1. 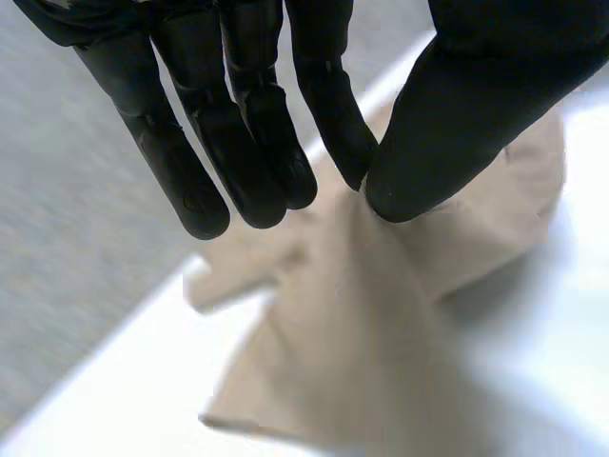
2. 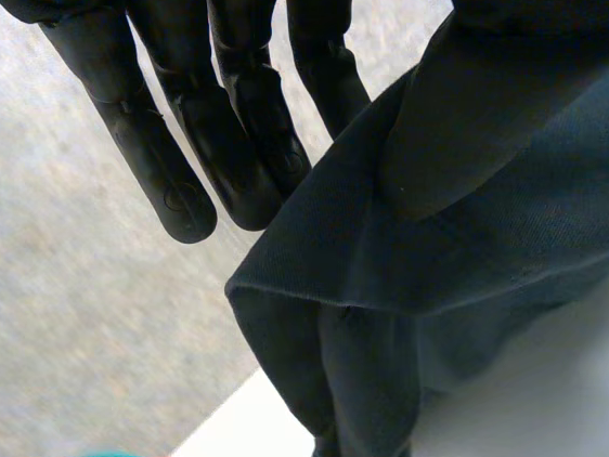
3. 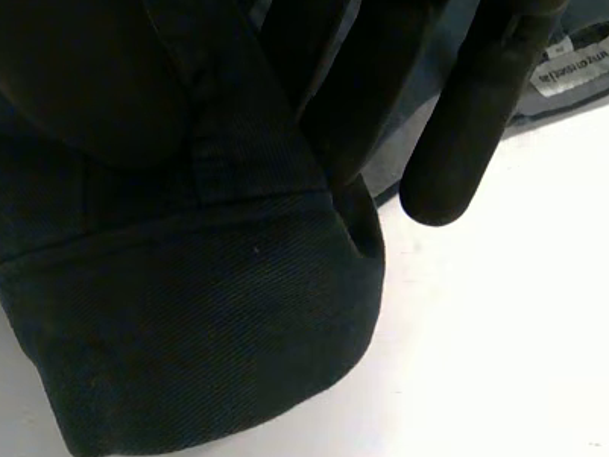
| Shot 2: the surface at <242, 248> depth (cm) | 75 |
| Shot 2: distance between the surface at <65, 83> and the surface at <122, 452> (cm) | 59 |
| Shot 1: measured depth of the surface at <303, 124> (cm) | 75 |
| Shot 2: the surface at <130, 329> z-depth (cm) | 68 |
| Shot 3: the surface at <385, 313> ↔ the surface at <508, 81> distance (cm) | 9 |
